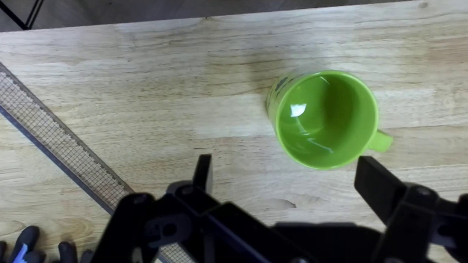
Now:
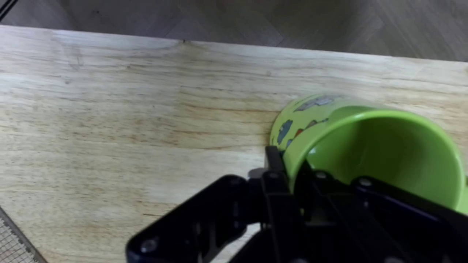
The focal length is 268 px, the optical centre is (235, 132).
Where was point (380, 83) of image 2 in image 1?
[354, 26]
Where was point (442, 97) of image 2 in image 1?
[403, 30]
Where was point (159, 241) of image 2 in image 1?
on the gripper
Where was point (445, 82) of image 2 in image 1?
[404, 18]
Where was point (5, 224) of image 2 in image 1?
[101, 167]
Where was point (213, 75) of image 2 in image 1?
[230, 40]
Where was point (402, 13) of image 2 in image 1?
out of view
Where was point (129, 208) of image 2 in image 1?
[183, 145]
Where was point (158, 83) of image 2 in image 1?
[192, 51]
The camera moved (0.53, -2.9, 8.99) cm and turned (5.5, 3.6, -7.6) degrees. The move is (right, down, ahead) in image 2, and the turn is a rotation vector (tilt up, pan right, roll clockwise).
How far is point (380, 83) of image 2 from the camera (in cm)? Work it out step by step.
In image 1: (354, 26)
Lens distortion: small
Corrected for the turn = (354, 26) rotated by (-5.5, -3.6, 7.6) degrees = (342, 71)
Disparity in x = 342 - 380 = -38 px
Pixels from centre = 342 - 235 = 107 px
Depth = (focal length × move right - pixels from centre × move ahead) / disparity = (268 × 0.53 - 107 × 8.99) / (-38) = (142.04 - 961.93) / (-38) = -819.89 / (-38) = 21.6 cm
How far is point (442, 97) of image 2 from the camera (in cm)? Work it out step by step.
In image 1: (403, 30)
Lens distortion: small
Corrected for the turn = (403, 30) rotated by (-5.5, -3.6, 7.6) degrees = (386, 82)
Disparity in x = 386 - 442 = -56 px
Pixels from centre = 386 - 235 = 151 px
Depth = (focal length × move right - pixels from centre × move ahead) / disparity = (268 × 0.53 - 151 × 8.99) / (-56) = (142.04 - 1357.49) / (-56) = -1215.45 / (-56) = 21.7 cm
